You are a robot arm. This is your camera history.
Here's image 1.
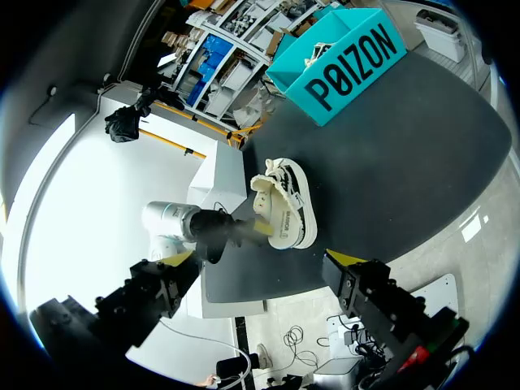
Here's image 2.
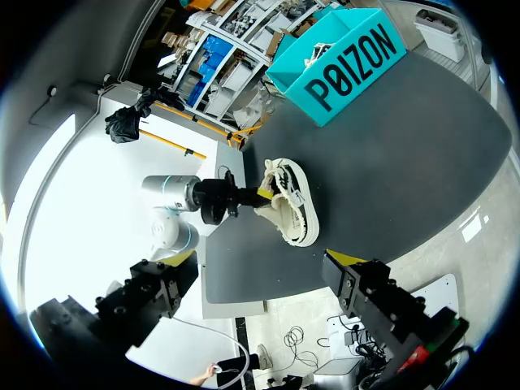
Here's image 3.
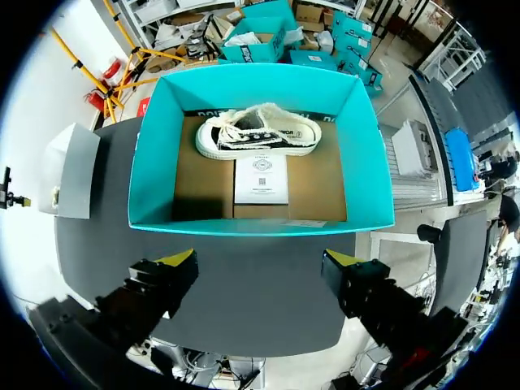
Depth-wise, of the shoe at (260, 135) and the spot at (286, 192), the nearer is the shoe at (260, 135).
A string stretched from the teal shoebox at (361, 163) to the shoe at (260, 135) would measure 20 cm.
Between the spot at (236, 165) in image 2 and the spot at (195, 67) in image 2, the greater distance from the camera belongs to the spot at (195, 67) in image 2.
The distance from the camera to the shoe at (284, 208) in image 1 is 36 cm.
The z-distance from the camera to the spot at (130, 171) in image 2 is 145 cm.
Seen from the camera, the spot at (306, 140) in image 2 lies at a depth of 48 cm.
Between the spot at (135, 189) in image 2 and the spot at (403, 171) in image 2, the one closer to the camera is the spot at (403, 171) in image 2.
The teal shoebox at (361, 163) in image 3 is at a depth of 29 cm.
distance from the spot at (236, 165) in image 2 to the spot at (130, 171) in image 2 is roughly 151 cm
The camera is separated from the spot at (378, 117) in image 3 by 111 cm.
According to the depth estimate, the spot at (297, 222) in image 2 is 36 cm from the camera.
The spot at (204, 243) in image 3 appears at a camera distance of 34 cm.
